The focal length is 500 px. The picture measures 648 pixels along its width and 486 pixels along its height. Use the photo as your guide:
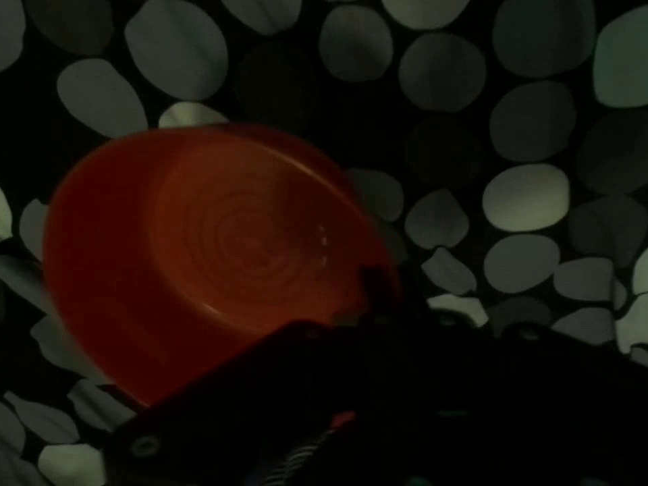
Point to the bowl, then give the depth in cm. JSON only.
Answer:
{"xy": [234, 235], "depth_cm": 20.1}

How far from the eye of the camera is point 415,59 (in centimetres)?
23.8

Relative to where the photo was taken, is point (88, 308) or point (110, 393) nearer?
point (88, 308)

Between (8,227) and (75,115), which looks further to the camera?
(8,227)

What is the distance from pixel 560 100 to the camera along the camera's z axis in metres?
0.24

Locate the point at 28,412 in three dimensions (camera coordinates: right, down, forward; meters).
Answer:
(-0.291, 0.167, 0.469)

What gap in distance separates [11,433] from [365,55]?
1.703 ft

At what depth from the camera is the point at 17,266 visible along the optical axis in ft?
1.18

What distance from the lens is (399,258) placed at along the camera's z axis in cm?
30.6

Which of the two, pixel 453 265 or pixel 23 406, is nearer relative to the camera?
pixel 453 265

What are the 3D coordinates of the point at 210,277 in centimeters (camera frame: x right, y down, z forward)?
(-4.9, 1.5, 21.3)

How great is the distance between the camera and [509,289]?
308mm

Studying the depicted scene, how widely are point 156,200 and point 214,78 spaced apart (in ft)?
0.31

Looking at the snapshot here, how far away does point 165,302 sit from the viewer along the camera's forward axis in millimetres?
212

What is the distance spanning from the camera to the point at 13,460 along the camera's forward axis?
529 millimetres

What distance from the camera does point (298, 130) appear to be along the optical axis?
10.51 inches

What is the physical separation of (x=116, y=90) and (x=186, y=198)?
11.7 cm

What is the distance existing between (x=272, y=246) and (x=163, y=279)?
51mm
